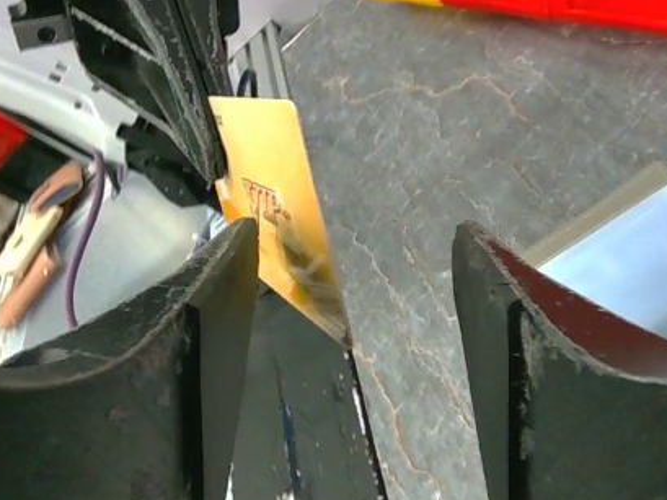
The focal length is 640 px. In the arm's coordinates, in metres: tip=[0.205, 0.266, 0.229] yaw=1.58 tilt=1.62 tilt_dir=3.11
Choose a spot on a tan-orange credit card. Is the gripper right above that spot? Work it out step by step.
Tan-orange credit card: at (269, 186)
Spot straight below the gripper: (353, 232)
Offset right in the picture ~ -0.012 m
Offset up in the picture ~ 0.010 m
Picture right, in the arm's axes = (cos(yaw), sin(yaw)) = (cos(1.58), sin(1.58)) = (-0.009, 1.000)
Picture up, in the arm's axes = (-sin(yaw), cos(yaw)) = (-1.000, -0.009)
Move = offset right * picture right + offset up * picture up = -0.012 * (-0.009, 1.000) + 0.010 * (-1.000, -0.009) = (-0.010, -0.012) m
Target = tip + move = (0.205, 0.266) + (-0.010, -0.012) = (0.195, 0.254) m
Length of the move = sqrt((-0.010)**2 + (-0.012)**2) = 0.016 m
Lined up (within 0.02 m)? 0.016 < 0.02, so yes
